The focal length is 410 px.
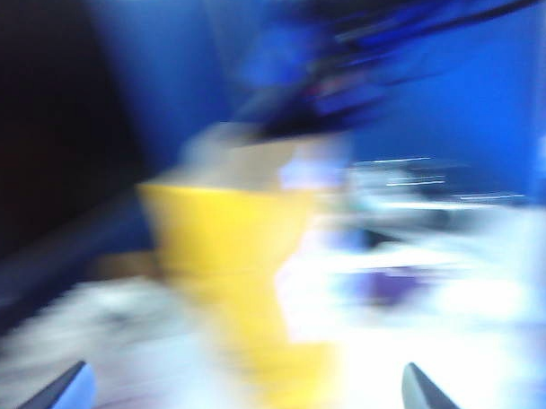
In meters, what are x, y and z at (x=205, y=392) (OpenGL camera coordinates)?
(-0.083, -0.231, -0.505)

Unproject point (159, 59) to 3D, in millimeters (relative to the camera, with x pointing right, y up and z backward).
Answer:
(-193, 247, -702)

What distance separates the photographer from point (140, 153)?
0.575 metres

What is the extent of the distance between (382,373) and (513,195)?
0.418 meters

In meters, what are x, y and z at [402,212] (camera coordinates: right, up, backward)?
(0.215, -0.013, -0.669)

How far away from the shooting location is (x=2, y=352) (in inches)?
22.08

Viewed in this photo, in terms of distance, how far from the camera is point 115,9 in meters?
0.528

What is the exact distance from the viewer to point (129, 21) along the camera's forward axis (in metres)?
0.545

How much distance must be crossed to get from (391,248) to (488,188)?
22.4 centimetres

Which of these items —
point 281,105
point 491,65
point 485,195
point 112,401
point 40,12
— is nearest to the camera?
point 281,105

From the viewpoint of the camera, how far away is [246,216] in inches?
12.55

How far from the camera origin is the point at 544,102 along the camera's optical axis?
1.979 feet

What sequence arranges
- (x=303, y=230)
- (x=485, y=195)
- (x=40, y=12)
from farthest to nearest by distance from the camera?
1. (x=485, y=195)
2. (x=40, y=12)
3. (x=303, y=230)

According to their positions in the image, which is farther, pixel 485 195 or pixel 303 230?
pixel 485 195

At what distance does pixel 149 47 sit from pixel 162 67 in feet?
0.128

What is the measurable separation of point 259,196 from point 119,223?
32.4 cm

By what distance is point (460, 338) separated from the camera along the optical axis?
473mm

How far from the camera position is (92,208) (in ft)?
1.743

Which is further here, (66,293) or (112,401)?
(66,293)

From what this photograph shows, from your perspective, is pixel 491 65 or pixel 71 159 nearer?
pixel 71 159

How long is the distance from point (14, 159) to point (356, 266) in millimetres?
455

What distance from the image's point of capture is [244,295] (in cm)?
36.2

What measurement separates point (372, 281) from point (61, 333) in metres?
0.448
